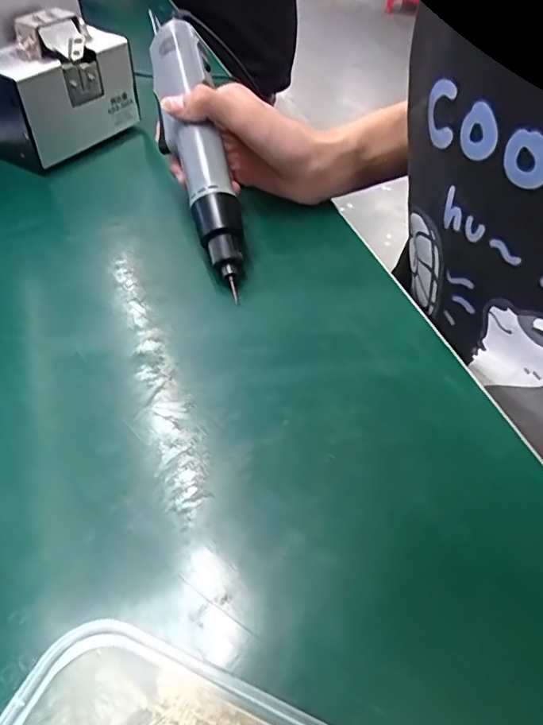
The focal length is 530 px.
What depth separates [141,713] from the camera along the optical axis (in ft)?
0.64

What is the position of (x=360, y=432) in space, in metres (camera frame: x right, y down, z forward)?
(0.047, 0.037, 0.280)

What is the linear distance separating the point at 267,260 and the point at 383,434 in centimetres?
17.3

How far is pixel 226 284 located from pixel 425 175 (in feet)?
0.46

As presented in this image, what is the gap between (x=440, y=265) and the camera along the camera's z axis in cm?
31.0

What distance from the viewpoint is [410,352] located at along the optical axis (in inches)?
12.78

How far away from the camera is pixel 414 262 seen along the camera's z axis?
350mm

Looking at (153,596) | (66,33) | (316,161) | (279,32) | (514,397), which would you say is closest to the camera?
(153,596)

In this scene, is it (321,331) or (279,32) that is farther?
(279,32)

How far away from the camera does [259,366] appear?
0.32m

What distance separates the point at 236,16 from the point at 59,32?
0.73 m

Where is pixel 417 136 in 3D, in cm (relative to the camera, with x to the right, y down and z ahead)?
(8.6, -13.4, 31.3)

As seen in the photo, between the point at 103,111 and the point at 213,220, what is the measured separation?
0.841 feet

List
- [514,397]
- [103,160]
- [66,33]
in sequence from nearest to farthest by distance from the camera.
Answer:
[514,397], [66,33], [103,160]

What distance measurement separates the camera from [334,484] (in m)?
0.26

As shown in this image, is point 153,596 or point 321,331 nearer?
point 153,596

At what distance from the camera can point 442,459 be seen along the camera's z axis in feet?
0.89

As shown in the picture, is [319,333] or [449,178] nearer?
[449,178]

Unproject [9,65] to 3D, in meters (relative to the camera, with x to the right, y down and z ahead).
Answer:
(-0.227, -0.257, 0.458)

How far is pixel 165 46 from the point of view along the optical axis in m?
0.41

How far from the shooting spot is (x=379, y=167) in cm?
43.1

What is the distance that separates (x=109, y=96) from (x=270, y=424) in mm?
407

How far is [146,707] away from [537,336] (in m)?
0.24
